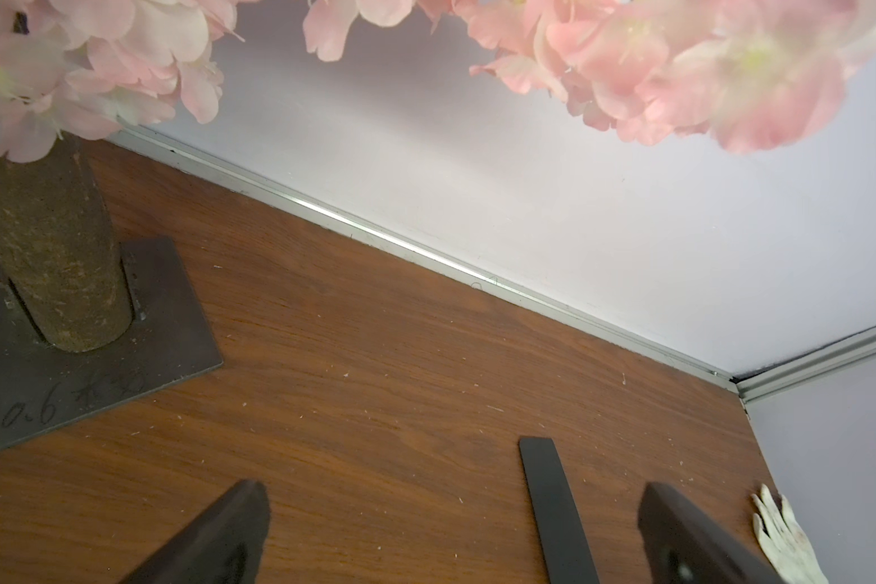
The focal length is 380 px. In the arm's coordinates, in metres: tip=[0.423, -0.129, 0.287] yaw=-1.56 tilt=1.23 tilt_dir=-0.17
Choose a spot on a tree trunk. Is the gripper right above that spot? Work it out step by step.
Tree trunk: pixel (37, 210)
Spot straight below the gripper: (291, 568)
Error right in the image ~ -0.175 m
Error up in the image ~ 0.115 m
Image right, in the arm's axes = (cos(yaw), sin(yaw)) = (cos(-1.56), sin(-1.56)) = (0.011, -1.000)
Image up, in the arm's axes = (-sin(yaw), cos(yaw)) = (1.000, 0.011)
Move = error right * image right + error up * image up = -0.175 * (0.011, -1.000) + 0.115 * (1.000, 0.011) = (0.113, 0.176) m
Target = tip + move = (0.423, -0.129) + (0.113, 0.176) = (0.536, 0.047) m
Length of the move = sqrt(0.113**2 + 0.176**2) = 0.209 m
Lined up (within 0.02 m)? 0.209 >= 0.02, so no
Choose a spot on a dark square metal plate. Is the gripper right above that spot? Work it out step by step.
Dark square metal plate: pixel (33, 388)
Spot straight below the gripper: (291, 568)
Error right in the image ~ -0.200 m
Error up in the image ~ 0.088 m
Image right, in the arm's axes = (cos(yaw), sin(yaw)) = (cos(-1.56), sin(-1.56)) = (0.011, -1.000)
Image up, in the arm's axes = (-sin(yaw), cos(yaw)) = (1.000, 0.011)
Move = error right * image right + error up * image up = -0.200 * (0.011, -1.000) + 0.088 * (1.000, 0.011) = (0.086, 0.201) m
Target = tip + move = (0.423, -0.129) + (0.086, 0.201) = (0.509, 0.072) m
Length of the move = sqrt(0.086**2 + 0.201**2) = 0.219 m
Lined up (within 0.02 m)? 0.219 >= 0.02, so no
